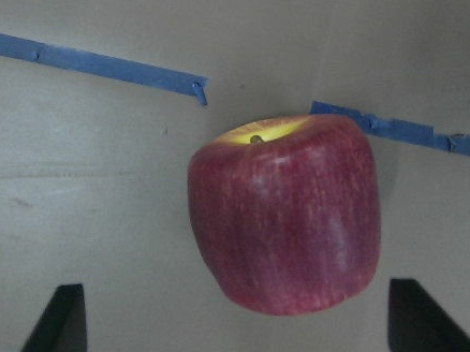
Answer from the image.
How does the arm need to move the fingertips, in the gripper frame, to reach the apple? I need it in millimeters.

right: 17mm, up: 31mm and forward: 11mm

